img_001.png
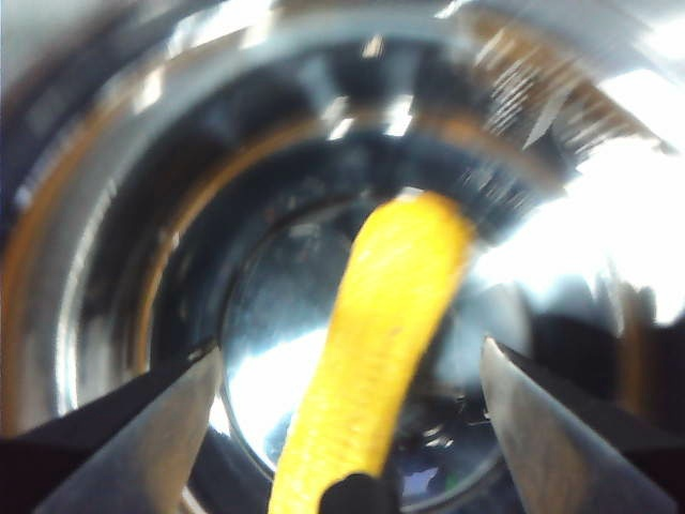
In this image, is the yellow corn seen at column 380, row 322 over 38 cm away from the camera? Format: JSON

{"answer": false}

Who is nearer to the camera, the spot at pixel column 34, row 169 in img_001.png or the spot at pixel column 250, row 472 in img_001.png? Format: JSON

{"answer": "spot at pixel column 34, row 169 in img_001.png"}

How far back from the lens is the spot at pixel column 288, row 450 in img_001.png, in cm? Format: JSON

{"answer_cm": 15.7}

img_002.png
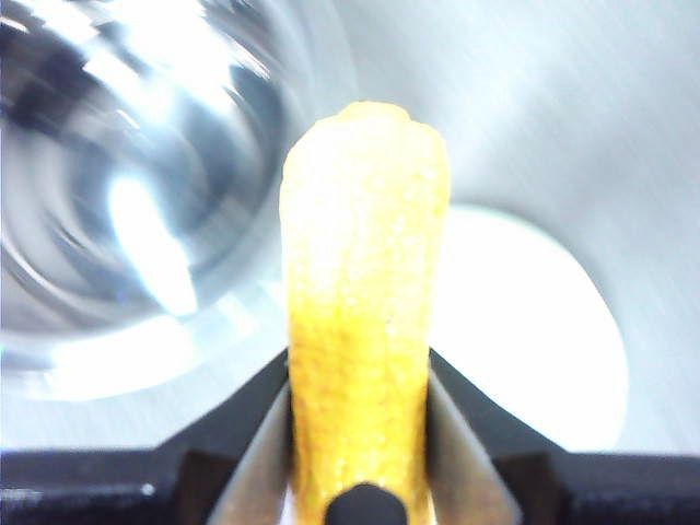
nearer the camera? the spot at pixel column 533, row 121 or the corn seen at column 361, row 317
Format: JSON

{"answer": "corn seen at column 361, row 317"}

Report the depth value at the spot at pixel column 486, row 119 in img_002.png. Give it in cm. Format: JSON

{"answer_cm": 35.0}

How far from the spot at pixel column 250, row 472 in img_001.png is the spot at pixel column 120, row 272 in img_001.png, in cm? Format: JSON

{"answer_cm": 9.7}

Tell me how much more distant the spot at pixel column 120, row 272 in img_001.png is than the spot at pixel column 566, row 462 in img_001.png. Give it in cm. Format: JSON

{"answer_cm": 10.0}

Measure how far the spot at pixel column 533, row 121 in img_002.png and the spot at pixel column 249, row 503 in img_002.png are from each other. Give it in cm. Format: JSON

{"answer_cm": 33.0}

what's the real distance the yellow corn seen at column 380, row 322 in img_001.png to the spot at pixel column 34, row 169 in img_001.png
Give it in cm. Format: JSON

{"answer_cm": 13.4}

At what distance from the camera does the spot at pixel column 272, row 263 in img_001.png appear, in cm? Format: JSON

{"answer_cm": 20.8}

